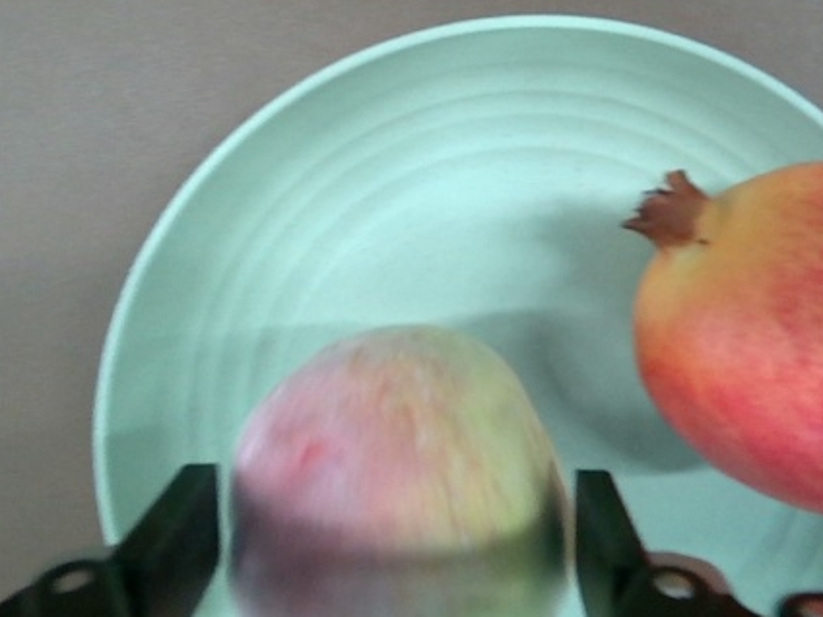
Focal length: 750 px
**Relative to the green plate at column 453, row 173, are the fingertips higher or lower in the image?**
lower

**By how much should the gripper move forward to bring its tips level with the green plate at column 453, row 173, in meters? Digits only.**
0.052

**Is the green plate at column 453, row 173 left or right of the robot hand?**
right

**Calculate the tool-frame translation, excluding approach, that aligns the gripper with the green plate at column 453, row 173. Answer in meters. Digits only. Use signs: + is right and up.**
[0.012, 0.068]

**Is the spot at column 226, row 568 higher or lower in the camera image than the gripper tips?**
lower

